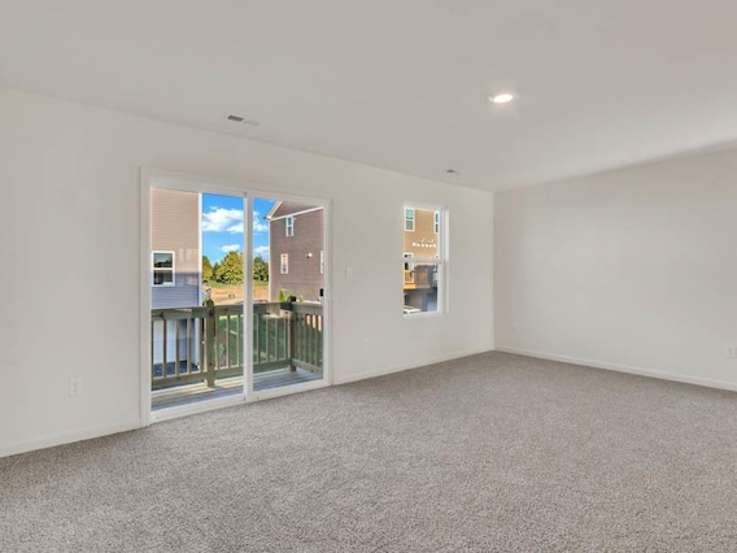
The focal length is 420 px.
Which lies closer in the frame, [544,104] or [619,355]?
[544,104]

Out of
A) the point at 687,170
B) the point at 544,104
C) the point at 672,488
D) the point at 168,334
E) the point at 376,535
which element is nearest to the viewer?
the point at 376,535

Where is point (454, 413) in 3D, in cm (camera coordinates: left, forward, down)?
(-75, 364, 120)

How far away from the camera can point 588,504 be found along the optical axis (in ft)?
7.27

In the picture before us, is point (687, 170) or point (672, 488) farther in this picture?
point (687, 170)

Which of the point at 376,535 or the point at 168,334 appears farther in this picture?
the point at 168,334

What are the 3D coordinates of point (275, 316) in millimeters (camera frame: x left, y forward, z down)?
(963, 4295, 410)

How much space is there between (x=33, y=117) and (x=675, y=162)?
237 inches

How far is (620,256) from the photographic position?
201 inches

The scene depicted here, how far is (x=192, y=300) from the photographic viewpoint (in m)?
3.77

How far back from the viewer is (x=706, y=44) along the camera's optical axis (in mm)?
2241

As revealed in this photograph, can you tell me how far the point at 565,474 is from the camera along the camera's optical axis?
255 cm

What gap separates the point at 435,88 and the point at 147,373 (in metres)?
3.06

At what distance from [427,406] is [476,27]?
2.98 metres

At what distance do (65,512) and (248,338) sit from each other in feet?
6.40

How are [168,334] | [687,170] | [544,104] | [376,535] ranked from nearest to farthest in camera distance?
[376,535], [544,104], [168,334], [687,170]

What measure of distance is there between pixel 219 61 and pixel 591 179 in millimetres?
4758

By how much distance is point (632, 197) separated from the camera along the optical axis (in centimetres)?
500

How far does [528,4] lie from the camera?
1916mm

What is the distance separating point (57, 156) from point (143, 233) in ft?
2.46

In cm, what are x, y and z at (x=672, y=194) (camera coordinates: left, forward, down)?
(-340, 468, -92)

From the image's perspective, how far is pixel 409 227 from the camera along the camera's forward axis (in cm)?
545

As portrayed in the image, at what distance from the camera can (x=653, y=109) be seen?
10.3 ft
